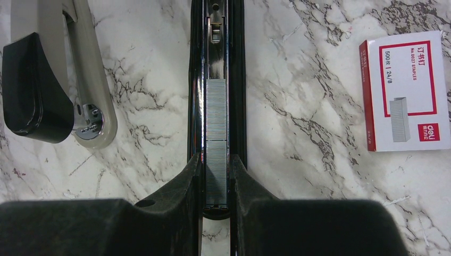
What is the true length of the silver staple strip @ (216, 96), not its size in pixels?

7.0cm.

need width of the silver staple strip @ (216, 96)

1.2cm.

